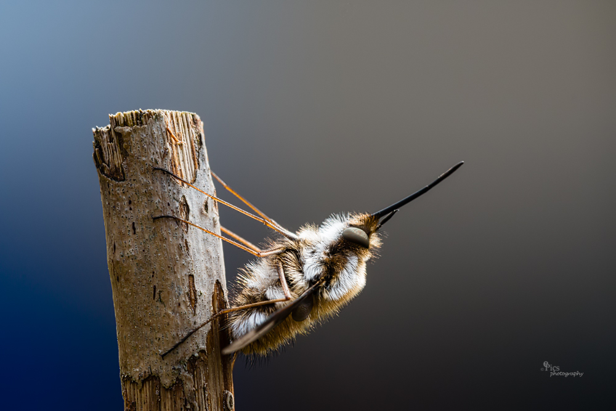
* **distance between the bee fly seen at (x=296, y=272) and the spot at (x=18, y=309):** 3.0 cm
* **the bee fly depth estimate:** 2.7 cm
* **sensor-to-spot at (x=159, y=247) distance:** 2.4 cm
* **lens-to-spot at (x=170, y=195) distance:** 2.4 cm
